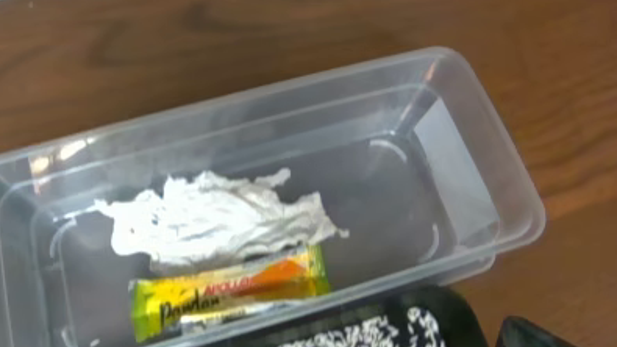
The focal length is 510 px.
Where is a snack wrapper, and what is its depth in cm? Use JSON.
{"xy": [283, 277], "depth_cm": 34.8}
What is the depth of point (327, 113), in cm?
35.8
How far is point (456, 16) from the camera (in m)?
0.460
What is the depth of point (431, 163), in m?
0.378
